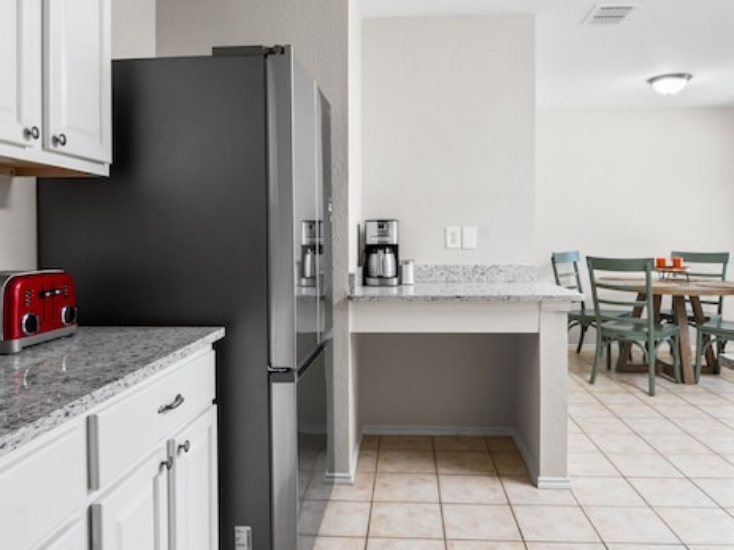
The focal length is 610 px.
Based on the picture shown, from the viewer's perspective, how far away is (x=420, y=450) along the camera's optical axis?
3260 mm

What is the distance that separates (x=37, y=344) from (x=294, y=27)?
72.1 inches

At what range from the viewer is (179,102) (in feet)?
5.98

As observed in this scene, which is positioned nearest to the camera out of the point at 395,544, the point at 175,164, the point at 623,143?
the point at 175,164

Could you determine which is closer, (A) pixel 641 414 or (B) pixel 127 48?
(B) pixel 127 48

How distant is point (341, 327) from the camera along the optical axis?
2766 mm

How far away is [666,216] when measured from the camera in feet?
19.5

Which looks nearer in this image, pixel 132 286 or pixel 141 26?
pixel 132 286

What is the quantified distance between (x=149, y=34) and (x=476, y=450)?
8.60ft

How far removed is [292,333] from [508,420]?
2086 mm

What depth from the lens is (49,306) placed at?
5.15ft

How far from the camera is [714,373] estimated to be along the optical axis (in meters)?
4.99

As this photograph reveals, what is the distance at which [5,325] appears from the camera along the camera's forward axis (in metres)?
1.41

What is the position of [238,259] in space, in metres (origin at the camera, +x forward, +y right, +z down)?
(1.82, -0.38, -0.05)

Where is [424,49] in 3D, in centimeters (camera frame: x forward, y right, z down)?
(335, 32, -125)

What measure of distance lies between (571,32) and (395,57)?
1145 millimetres

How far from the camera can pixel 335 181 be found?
2778mm

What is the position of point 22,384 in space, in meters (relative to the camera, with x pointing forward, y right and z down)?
(1.15, -0.65, 0.21)

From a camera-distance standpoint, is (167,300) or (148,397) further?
(167,300)

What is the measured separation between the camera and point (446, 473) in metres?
2.95

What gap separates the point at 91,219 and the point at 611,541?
2143 mm

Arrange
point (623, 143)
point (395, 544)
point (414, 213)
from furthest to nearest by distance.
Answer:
1. point (623, 143)
2. point (414, 213)
3. point (395, 544)

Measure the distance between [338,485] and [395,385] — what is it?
83 cm
